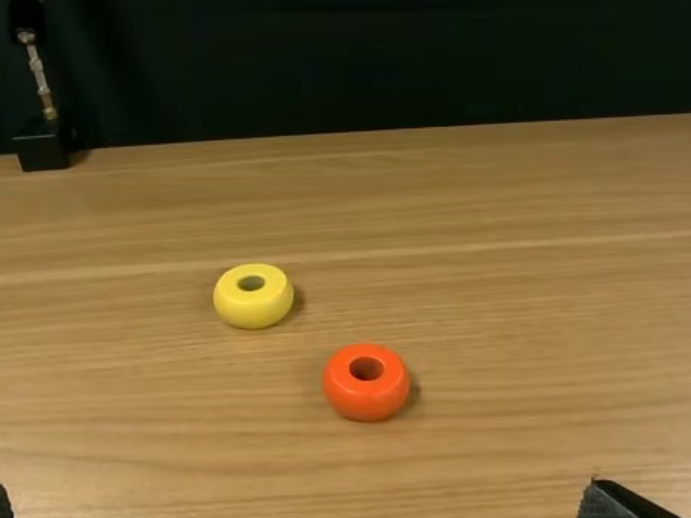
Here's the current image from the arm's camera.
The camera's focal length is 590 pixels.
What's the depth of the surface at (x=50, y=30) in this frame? 647mm
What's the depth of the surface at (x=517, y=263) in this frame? 410mm
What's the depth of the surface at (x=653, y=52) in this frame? 704mm
